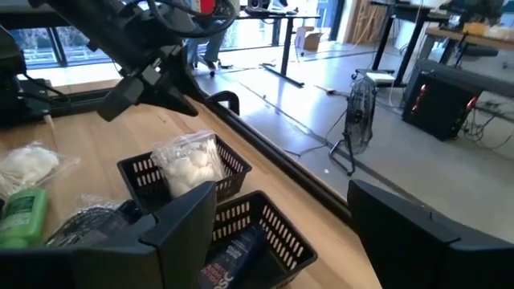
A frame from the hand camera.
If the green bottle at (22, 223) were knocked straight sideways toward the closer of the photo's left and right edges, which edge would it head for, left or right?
left
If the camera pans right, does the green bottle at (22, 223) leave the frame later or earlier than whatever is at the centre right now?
earlier
